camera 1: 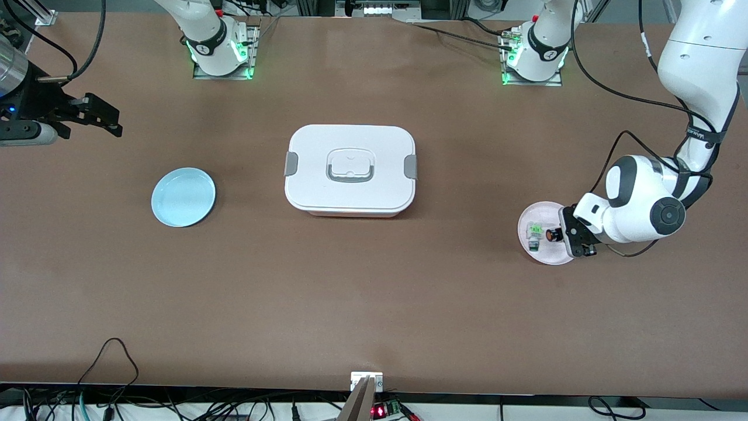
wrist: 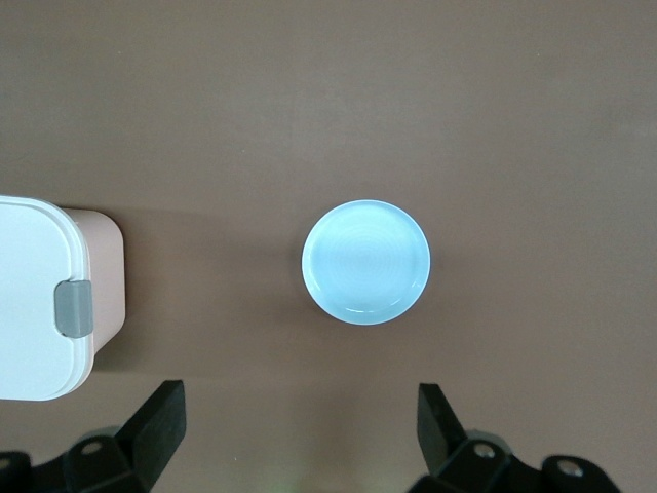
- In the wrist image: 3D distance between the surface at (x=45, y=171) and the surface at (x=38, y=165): 1.2 cm
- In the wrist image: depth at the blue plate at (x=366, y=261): 58.7 cm
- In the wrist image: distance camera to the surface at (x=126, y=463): 10.9 cm
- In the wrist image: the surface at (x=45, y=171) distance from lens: 56.8 cm
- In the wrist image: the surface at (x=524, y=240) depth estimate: 58.3 cm
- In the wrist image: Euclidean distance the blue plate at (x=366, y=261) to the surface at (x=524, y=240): 23.4 cm
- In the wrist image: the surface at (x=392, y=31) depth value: 53.2 cm
